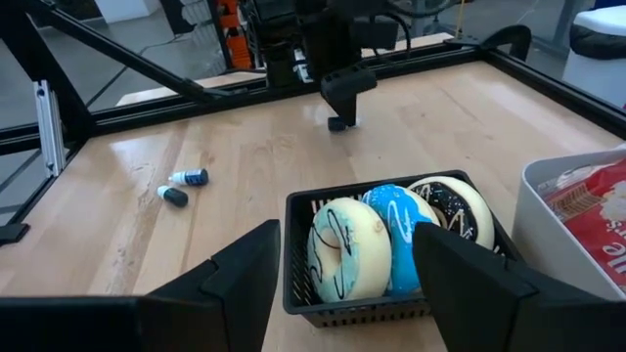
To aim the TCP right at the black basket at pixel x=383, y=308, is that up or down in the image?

It's down.

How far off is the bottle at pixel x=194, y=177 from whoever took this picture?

Somewhere near 37.9 cm.

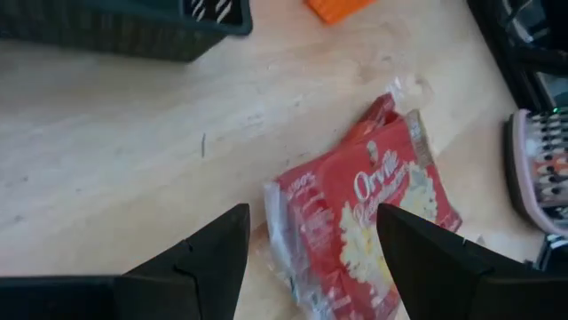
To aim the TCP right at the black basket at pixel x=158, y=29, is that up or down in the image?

It's up.

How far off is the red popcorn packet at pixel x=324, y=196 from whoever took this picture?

Somewhere near 15.5 cm.

